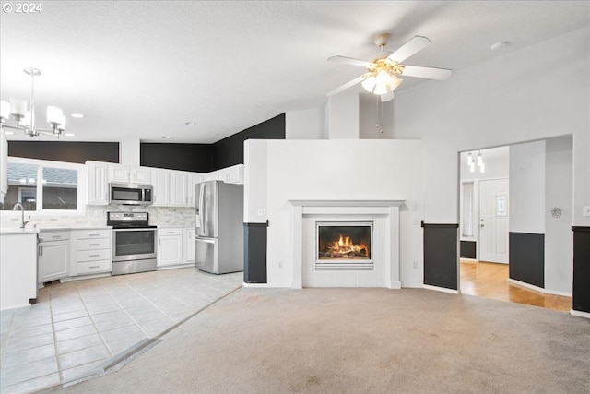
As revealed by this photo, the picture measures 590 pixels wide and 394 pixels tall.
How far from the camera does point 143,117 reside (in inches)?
211

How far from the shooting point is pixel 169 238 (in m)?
6.38

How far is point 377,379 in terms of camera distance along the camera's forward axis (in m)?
2.03

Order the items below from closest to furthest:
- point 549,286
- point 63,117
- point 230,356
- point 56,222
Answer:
point 230,356 → point 63,117 → point 549,286 → point 56,222

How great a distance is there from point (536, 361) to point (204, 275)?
4765 mm

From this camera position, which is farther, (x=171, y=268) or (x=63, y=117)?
(x=171, y=268)

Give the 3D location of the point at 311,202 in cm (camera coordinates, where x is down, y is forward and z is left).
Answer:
(8, 455, -23)

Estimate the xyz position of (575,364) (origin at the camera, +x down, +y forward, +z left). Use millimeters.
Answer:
(1182, 2223, -1977)

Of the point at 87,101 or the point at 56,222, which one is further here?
the point at 56,222

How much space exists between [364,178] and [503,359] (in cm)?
280

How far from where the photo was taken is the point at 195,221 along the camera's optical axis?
6.19m

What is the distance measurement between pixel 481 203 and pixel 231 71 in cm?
667

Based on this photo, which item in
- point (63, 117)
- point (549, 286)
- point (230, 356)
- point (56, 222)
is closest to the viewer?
point (230, 356)

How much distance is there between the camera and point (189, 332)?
2.83 m

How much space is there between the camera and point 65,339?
9.15 feet

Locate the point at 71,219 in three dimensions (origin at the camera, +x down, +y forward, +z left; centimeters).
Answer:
(41, 579, 410)

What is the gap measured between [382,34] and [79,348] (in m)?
3.91

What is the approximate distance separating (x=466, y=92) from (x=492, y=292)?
275 cm

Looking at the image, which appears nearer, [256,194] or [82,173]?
[256,194]

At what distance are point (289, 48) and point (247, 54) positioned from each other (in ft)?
1.57

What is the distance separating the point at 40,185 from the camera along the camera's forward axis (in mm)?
5625

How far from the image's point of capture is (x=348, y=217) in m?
4.61

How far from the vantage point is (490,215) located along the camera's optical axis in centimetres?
741
